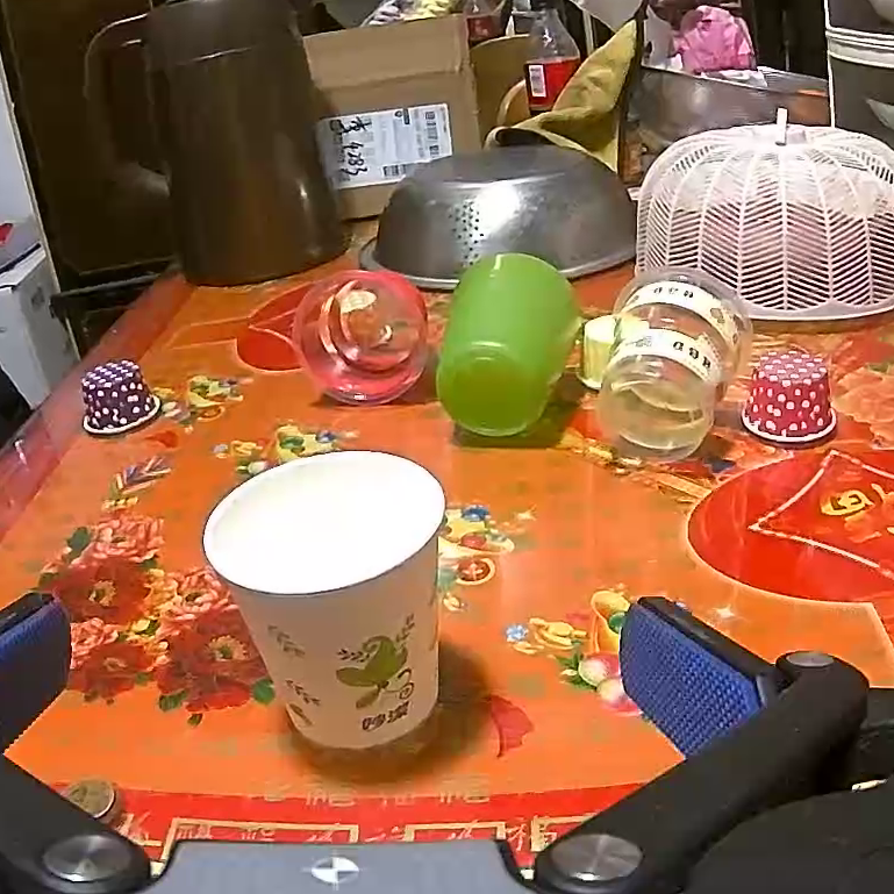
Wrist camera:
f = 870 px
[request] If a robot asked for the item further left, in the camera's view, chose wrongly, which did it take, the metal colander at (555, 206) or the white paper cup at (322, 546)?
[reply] the metal colander
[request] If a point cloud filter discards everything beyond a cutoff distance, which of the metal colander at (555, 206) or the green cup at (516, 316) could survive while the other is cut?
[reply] the green cup
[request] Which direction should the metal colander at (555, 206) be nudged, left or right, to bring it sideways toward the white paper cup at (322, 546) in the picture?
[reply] left
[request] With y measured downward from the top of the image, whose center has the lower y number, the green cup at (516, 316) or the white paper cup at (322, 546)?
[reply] the green cup
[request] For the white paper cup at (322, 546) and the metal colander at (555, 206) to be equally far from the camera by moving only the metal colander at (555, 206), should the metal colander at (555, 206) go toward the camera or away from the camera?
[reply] toward the camera
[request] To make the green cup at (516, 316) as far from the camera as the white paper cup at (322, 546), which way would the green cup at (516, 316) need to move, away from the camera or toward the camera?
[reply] toward the camera
